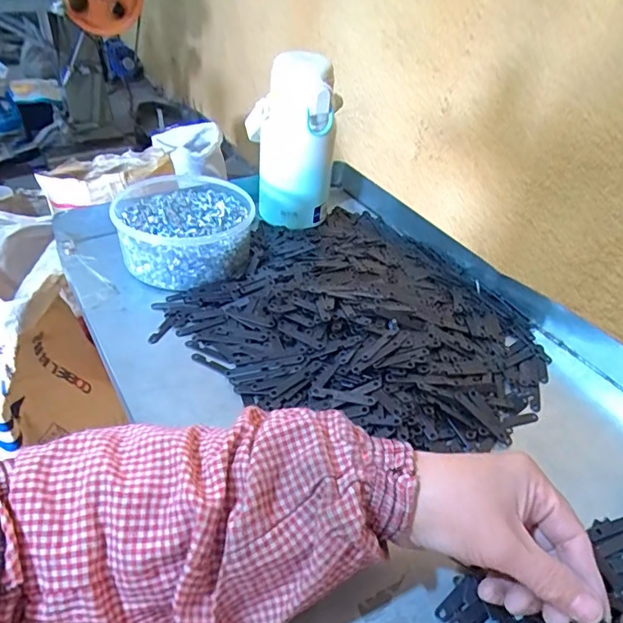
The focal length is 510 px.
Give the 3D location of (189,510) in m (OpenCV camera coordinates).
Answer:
(-0.063, 0.102, 0.261)

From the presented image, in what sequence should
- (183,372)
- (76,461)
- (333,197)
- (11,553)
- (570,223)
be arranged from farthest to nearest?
1. (570,223)
2. (333,197)
3. (183,372)
4. (76,461)
5. (11,553)

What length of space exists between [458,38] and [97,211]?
1172 millimetres

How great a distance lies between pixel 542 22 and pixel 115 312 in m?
1.198

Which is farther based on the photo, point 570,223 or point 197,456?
point 570,223

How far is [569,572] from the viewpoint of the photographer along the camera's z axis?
26.2 cm

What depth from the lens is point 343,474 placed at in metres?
0.273

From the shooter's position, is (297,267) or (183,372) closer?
(183,372)

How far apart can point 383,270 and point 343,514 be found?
1.126ft

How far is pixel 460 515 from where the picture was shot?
0.862 feet

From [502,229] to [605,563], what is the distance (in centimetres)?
122.1

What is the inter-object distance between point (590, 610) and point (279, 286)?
1.173 feet

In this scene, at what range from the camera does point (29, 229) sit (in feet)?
3.878

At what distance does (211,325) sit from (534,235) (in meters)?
1.131

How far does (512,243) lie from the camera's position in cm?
142.4

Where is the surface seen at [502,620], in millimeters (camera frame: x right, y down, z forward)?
(112, 181, 298)

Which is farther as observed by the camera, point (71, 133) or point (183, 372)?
point (71, 133)

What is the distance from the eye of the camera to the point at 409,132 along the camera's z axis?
5.473 feet

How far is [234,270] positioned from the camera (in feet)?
1.820

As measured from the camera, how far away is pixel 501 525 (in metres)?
0.263

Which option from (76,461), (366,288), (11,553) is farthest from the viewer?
(366,288)

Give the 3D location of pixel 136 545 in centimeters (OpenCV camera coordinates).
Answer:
(-9.0, 12.0, 26.1)

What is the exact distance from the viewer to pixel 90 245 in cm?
60.1
